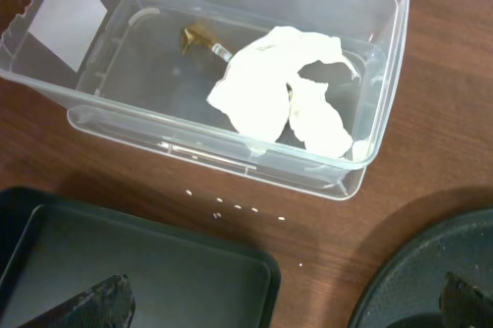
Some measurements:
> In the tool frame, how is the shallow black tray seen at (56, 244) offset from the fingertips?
Left: 9.1 in / down: 4.9 in / forward: 7.2 in
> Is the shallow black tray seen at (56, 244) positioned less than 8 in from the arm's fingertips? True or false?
False
